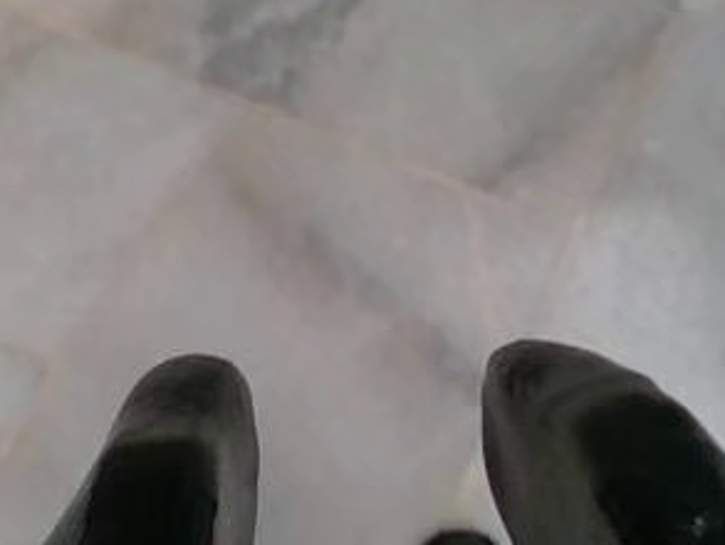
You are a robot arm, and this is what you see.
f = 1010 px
[request] Camera distance of pixel (x=374, y=434)? Answer in a sentence.
[reply] It's about 66.0 cm away.
[request] how far away is pixel (x=218, y=261) from pixel (x=204, y=139)
Tell me briefly.
[reply] Best guess: 9.0 cm.
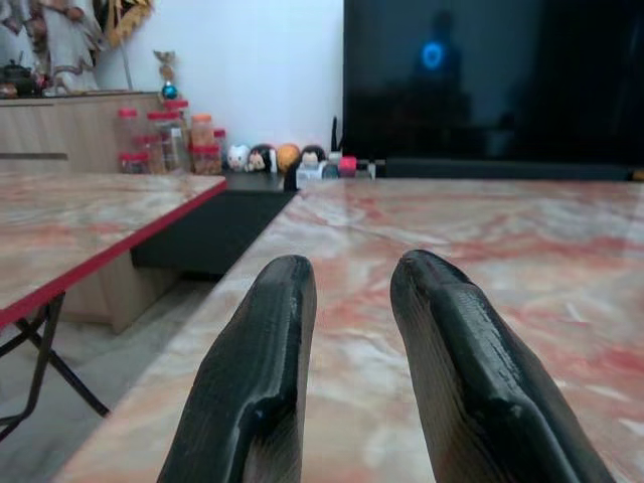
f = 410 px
[request] Camera distance of pixel (x=224, y=347)? Answer in a sentence.
[reply] It's about 6.7 cm away.
[request] how far away is pixel (x=214, y=187) from pixel (x=505, y=348)
Tell me briefly.
[reply] Best guess: 86.1 cm.
